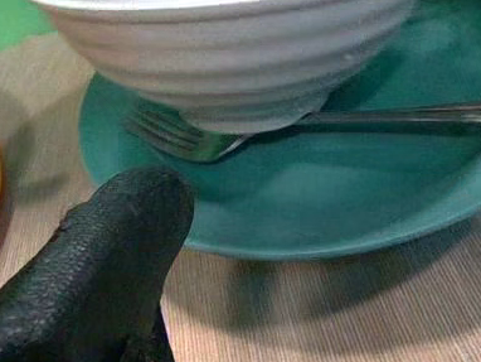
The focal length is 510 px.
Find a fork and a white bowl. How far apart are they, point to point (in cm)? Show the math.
Fork: at (158, 125), depth: about 21.4 cm
White bowl: at (233, 25), depth: about 14.1 cm
Gap in the image plane: about 4.8 cm
Depth gap = 21.4 - 14.1 = 7.3 cm
Distance = sqrt(gap in the image plane^2 + depth gap^2) = sqrt(4.8^2 + 7.3^2) = 8.7 cm
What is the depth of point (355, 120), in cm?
19.9
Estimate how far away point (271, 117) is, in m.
0.19
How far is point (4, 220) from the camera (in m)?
0.23
